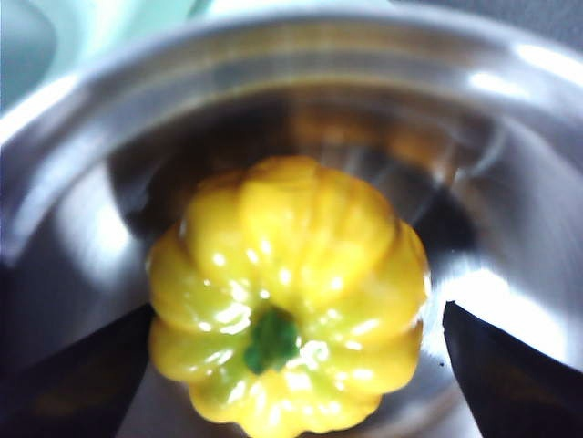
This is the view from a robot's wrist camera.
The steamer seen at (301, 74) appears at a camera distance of 0.127m.
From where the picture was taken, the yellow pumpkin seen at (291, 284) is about 0.094m away.
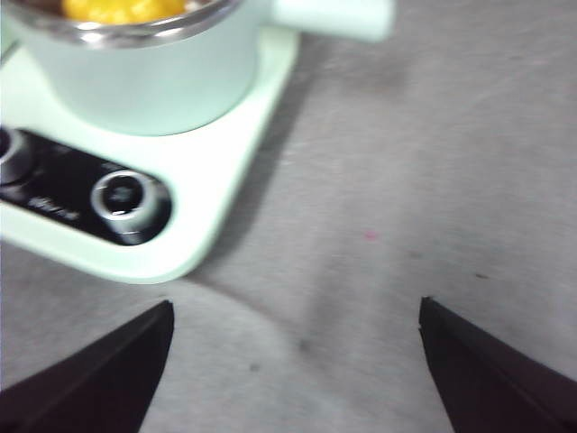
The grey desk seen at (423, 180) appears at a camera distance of 0.348m.
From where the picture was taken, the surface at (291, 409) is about 0.267m away.
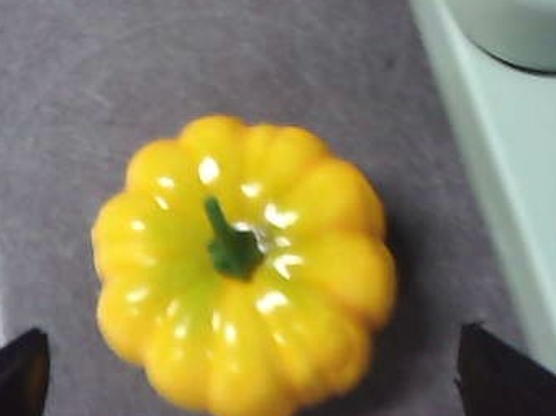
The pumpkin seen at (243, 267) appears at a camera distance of 0.180m.
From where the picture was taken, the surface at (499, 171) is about 0.183m away.
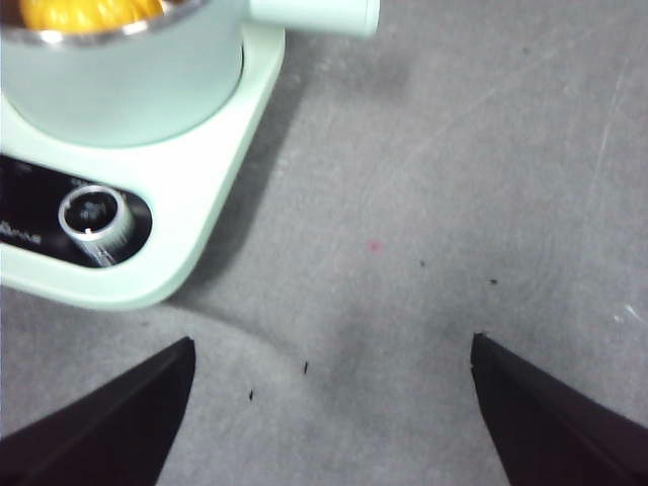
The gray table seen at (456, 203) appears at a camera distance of 0.356m.
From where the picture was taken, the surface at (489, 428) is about 0.110m away.
